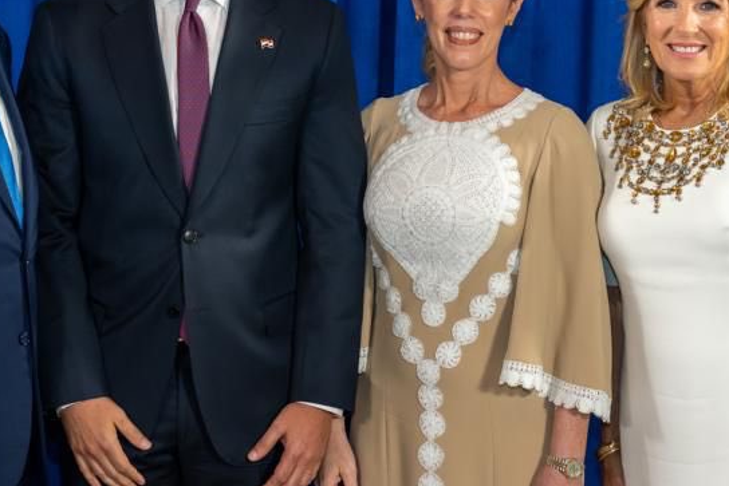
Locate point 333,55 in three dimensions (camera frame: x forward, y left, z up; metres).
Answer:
(2.10, 0.06, 0.33)

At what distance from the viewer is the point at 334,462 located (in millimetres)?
2193

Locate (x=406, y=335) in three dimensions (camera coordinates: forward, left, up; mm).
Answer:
(2122, -73, -161)

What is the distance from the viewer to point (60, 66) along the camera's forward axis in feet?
6.59

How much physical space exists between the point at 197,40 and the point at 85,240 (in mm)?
393

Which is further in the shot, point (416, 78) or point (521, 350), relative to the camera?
point (416, 78)

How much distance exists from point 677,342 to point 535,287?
0.26 meters

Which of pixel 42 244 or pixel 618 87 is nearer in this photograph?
pixel 42 244

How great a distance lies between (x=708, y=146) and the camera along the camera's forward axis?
2047mm

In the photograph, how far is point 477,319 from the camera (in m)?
2.09

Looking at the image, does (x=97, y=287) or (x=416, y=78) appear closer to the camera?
(x=97, y=287)

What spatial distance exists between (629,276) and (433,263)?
334mm

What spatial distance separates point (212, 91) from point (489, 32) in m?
0.51

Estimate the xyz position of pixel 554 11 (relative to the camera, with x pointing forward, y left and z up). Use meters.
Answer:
(2.65, -0.42, 0.51)

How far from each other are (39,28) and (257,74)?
0.39 m

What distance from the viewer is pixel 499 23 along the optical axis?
214 cm

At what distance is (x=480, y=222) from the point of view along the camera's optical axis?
2.05 m

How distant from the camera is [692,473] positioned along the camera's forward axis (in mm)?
2076

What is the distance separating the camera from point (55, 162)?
200 centimetres

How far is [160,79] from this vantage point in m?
2.00

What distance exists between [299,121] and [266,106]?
73 mm
